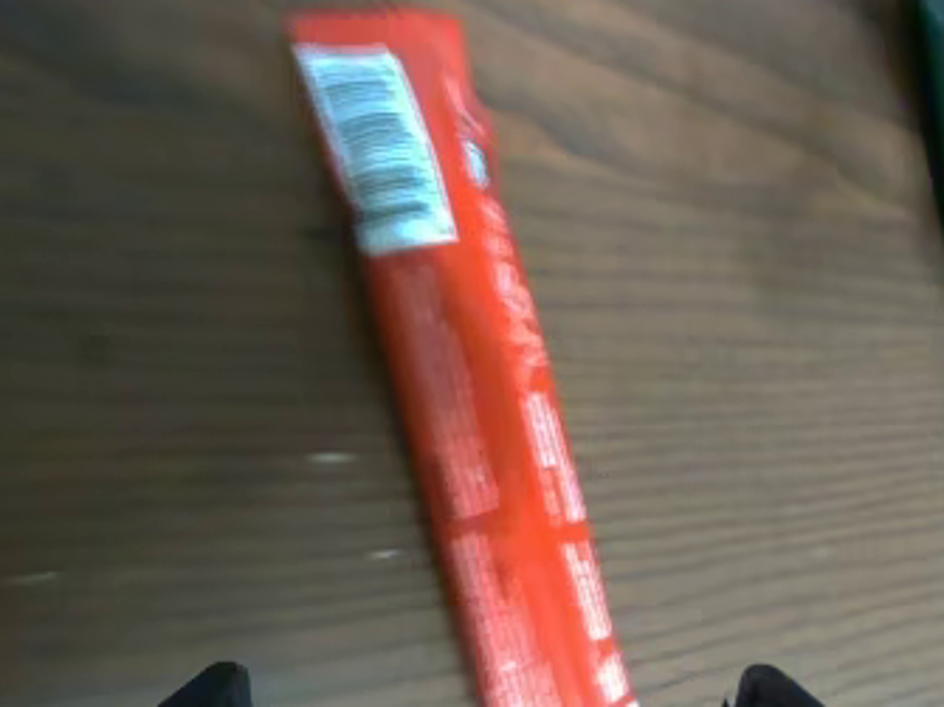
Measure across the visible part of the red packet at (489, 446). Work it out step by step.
Actual size ≈ 2.6 cm
Endpoints: (415, 466), (562, 427)
Apparent size = √((562 - 415)² + (466 - 427)²) = 152 px
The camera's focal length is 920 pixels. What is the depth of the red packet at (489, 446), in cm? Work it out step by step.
Distance = focal length × actual size / apparent size = 920 × 2.6 / 152 = 15.7 cm
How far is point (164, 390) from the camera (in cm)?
13.0
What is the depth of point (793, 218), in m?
0.205
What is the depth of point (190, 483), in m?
0.131
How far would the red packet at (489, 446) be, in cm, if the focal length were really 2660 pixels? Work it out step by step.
Distance = focal length × actual size / apparent size = 2660 × 2.6 / 152 = 45.5 cm
